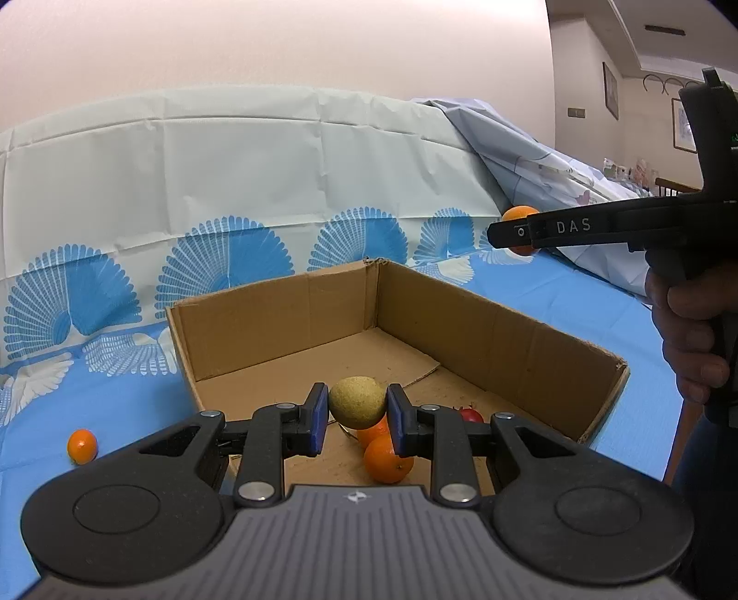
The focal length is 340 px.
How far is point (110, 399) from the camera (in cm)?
35.5
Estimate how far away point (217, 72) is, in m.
0.600
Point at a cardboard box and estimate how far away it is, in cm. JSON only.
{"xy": [252, 346], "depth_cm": 40.2}
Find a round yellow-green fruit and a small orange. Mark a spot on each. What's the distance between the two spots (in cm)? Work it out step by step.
Round yellow-green fruit: pixel (357, 403), depth ≈ 13.9 cm
Small orange: pixel (385, 467), depth ≈ 25.0 cm
Difference across the image ≈ 8.8 cm
Depth difference = 25.0 − 13.9 = 11.1 cm
Total distance = √(difference across the image² + depth difference²) = √(8.8² + 11.1²) = 14.2 cm
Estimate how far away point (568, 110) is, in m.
2.213
